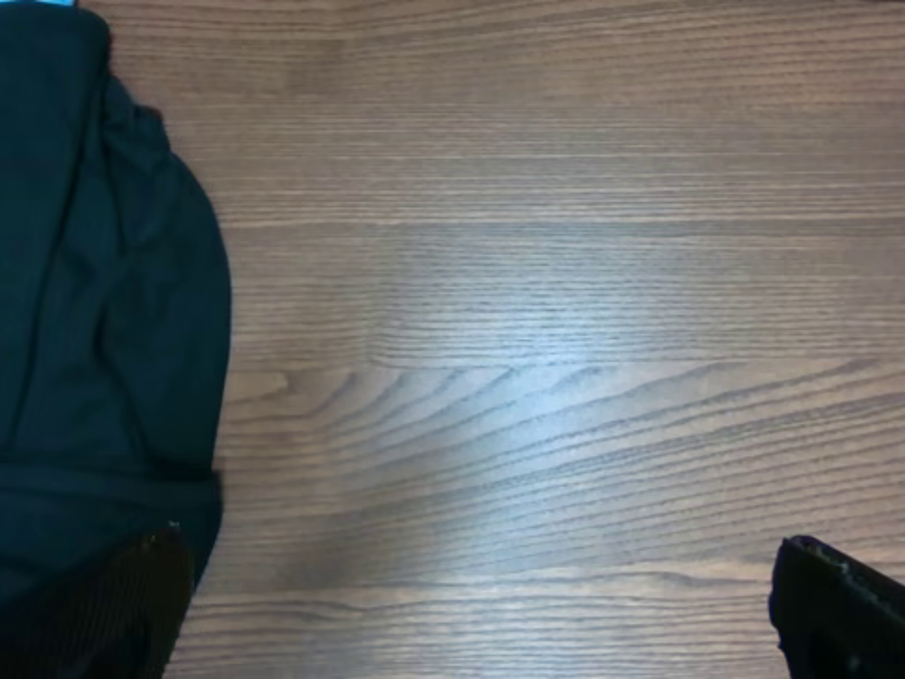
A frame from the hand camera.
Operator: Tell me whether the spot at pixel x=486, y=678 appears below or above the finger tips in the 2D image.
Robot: below
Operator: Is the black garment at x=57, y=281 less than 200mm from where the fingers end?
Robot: no
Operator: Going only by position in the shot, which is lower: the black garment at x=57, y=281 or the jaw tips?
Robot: the jaw tips
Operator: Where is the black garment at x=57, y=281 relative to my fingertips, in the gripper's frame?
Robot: left: 223mm, then down: 40mm, then forward: 226mm
